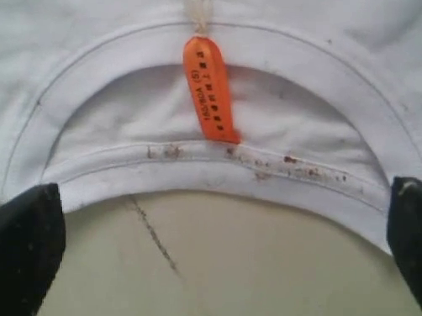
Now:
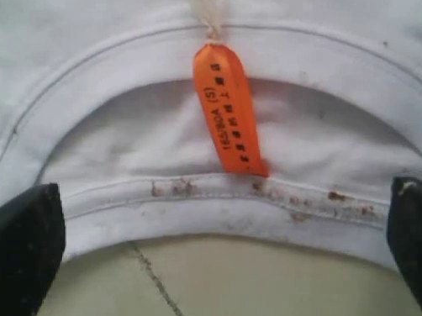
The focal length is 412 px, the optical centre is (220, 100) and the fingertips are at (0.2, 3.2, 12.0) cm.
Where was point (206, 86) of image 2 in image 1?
[192, 69]
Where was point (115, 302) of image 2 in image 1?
[116, 247]
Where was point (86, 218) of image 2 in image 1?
[93, 175]
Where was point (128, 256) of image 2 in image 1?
[127, 209]
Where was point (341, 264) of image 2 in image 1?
[293, 214]
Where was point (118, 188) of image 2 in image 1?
[121, 151]
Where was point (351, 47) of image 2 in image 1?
[304, 43]
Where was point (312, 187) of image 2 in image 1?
[272, 152]
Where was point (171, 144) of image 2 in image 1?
[164, 115]
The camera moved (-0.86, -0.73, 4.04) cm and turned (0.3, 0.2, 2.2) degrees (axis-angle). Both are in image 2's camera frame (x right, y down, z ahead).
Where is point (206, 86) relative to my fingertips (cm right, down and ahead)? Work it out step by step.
Match in image 1: (192, 69)
Lens distortion: small, but the parallax is too slight for a reliable depth
Depth ≈ 13.8 cm
Right of the camera = (x − centre x) × depth ÷ focal length = (206 − 220) × 13.8 ÷ 412 = -0.5 cm
Down from the camera = (y − centre y) × depth ÷ focal length = (86 − 100) × 13.8 ÷ 412 = -0.5 cm
From the fingertips = (right, down, depth) − fingertips = (-0.5, -0.5, 13.8) − (0.2, 3.2, 12.0) = (-0.7, -3.7, 1.8) cm
Between the fingers? no
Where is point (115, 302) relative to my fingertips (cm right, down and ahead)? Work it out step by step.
Match in image 1: (116, 247)
Lens distortion: small
With the camera's turn undone = (116, 247) rotated by (-0.3, -0.2, -2.2) degrees = (120, 253)
Parallax in y = 253 − 302 = -49 px
Pixels from centre = 253 − 100 = 153 px
Depth = (focal length × move down − pixels from centre × move ahead) ÷ parallax = (412 × (-0.73) − 153 × 4.04) ÷ (-49) = (-300.76 − 618.12) ÷ (-49) = -918.88 ÷ (-49) = 18.8 cm
Right of the camera = (x − centre x) × depth ÷ focal length = (115 − 220) × 18.8 ÷ 412 = -4.8 cm
Down from the camera = (y − centre y) × depth ÷ focal length = (302 − 100) × 18.8 ÷ 412 = 9.2 cm
From the fingertips = (right, down, depth) − fingertips = (-4.8, 9.2, 18.8) − (0.2, 3.2, 12.0) = (-5.0, 6.0, 6.8) cm
Between the fingers? no
